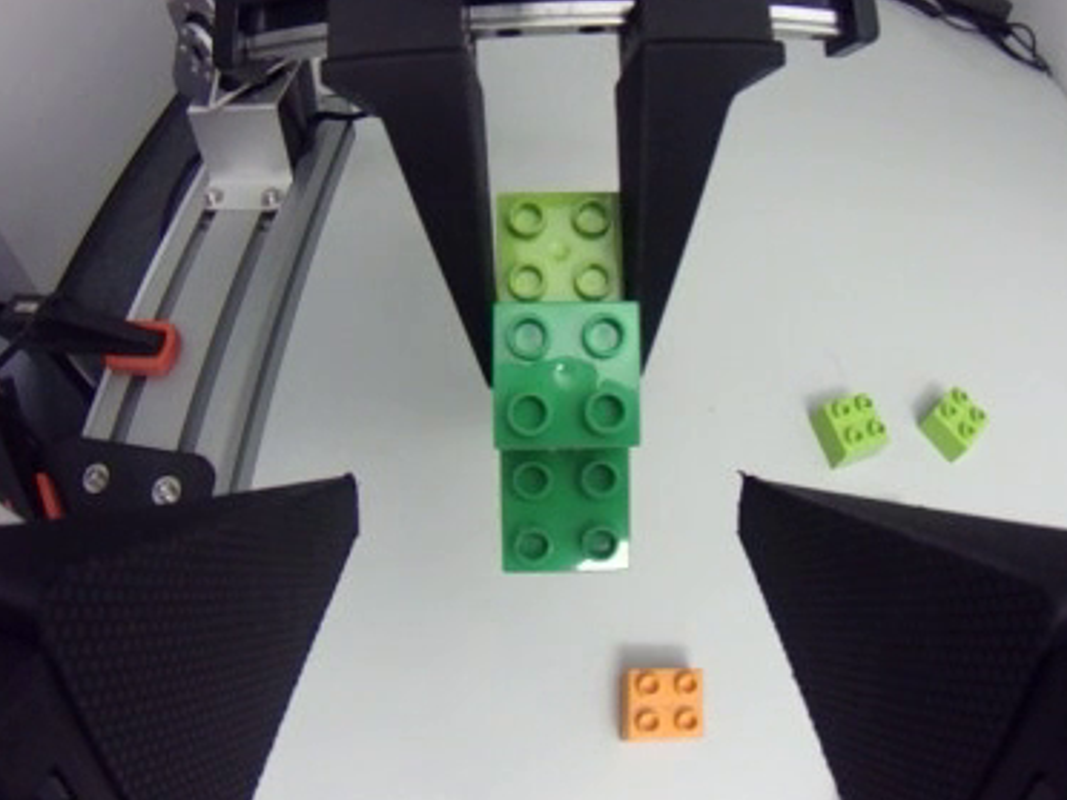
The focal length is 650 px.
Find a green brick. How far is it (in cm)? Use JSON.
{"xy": [566, 491], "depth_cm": 14.5}
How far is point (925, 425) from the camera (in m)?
0.33
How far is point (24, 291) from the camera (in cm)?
107.0
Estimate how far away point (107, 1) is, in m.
1.12
